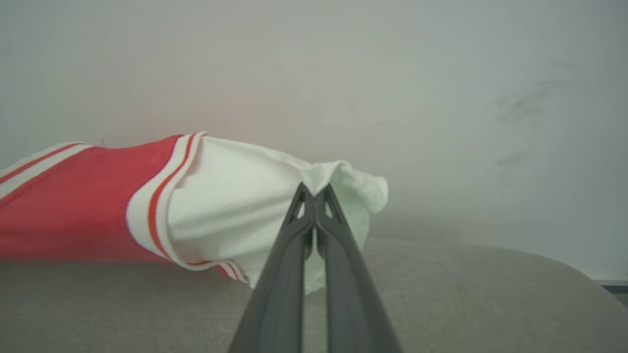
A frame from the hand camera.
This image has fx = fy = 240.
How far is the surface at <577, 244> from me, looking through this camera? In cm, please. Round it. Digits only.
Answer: 46
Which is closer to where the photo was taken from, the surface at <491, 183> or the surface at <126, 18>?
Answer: surface at <126, 18>
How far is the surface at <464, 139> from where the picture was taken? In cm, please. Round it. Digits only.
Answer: 36
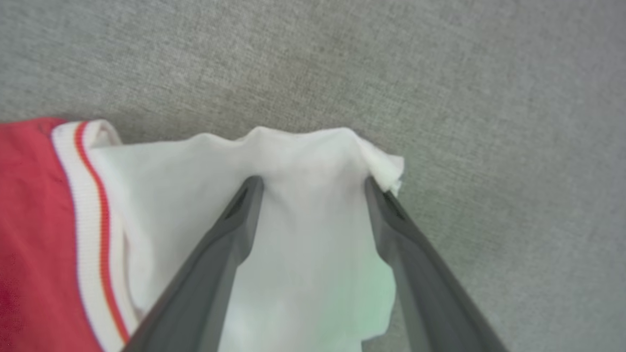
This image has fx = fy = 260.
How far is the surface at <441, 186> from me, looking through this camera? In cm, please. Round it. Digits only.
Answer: 11
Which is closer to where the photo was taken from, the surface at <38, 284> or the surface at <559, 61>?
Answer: surface at <38, 284>
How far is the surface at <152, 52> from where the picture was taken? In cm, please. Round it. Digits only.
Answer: 8
